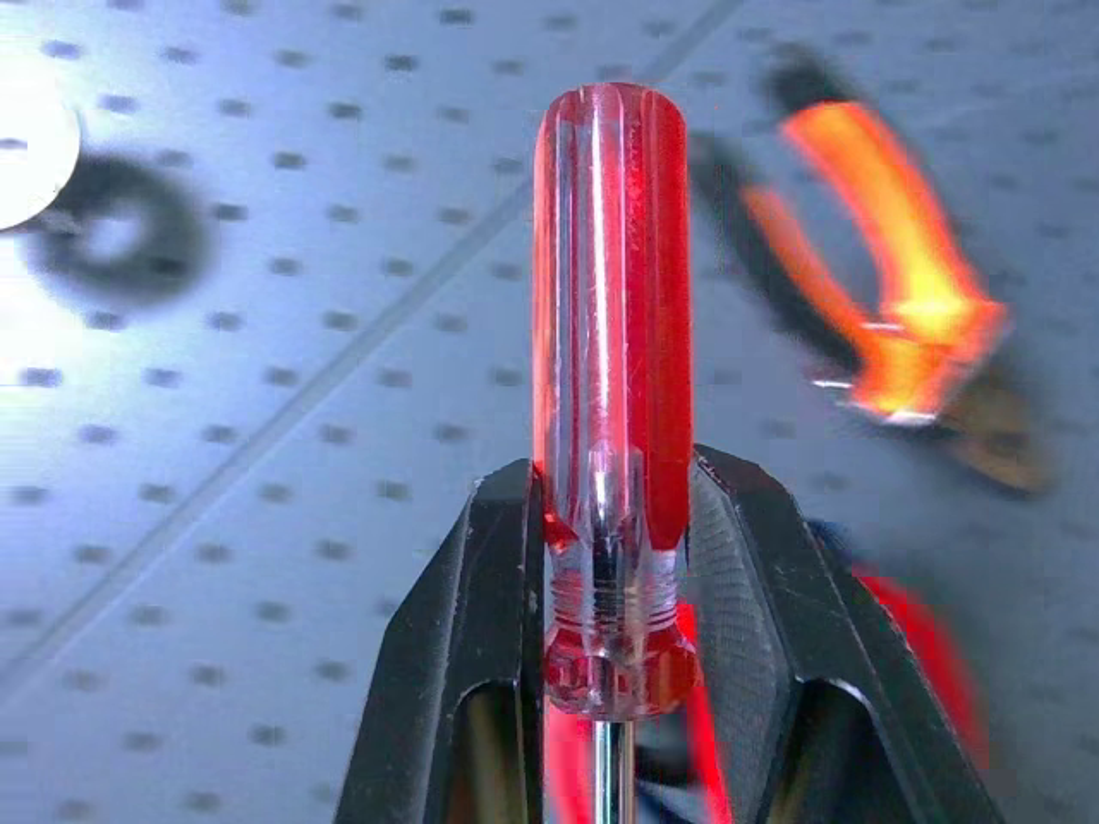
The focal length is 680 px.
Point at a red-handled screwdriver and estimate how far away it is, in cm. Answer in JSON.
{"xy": [612, 206], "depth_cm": 9.7}
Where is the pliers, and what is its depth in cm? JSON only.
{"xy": [933, 290], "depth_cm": 21.9}
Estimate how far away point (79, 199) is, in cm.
22.7
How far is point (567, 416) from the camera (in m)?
0.096
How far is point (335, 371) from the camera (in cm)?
22.7
